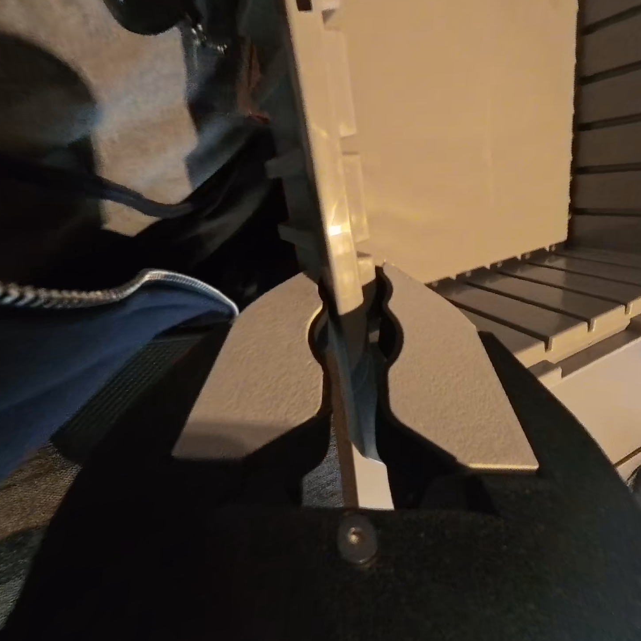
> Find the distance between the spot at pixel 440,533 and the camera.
2.1 inches
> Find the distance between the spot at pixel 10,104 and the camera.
5.6 inches
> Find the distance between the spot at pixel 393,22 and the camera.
6.9 inches
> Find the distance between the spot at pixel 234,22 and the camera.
6.3 inches
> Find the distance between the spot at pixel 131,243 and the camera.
8.2 inches
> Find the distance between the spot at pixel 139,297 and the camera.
7.2 inches
